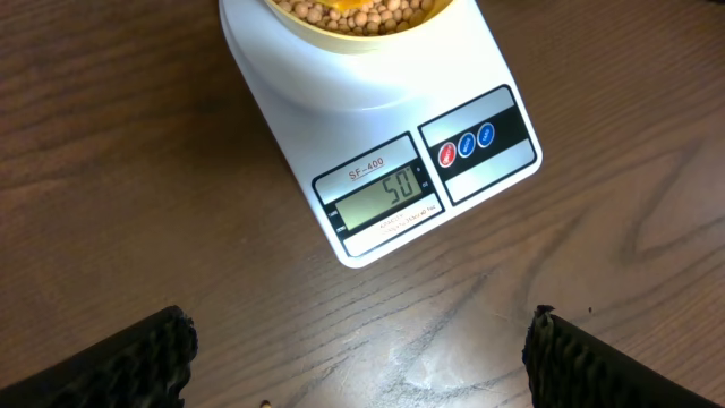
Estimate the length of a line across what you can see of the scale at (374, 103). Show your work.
Actual size: about 15.1 cm
Opposite edges: (276, 141), (490, 32)
Apparent size = sqrt((490 - 276)^2 + (141 - 32)^2) = 240 px
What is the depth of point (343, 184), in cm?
22.0
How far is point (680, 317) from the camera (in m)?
0.27
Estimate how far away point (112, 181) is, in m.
0.22
